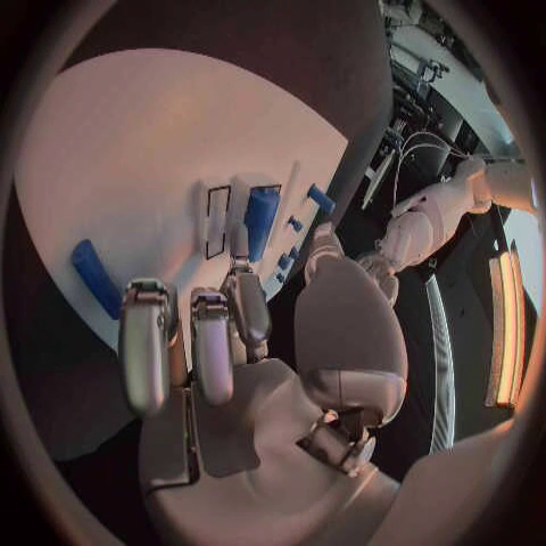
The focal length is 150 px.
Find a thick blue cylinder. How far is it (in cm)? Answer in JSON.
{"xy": [262, 205], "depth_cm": 11.8}
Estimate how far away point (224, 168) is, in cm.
10.2
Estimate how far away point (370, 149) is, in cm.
37.0
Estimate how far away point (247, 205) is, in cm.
12.2
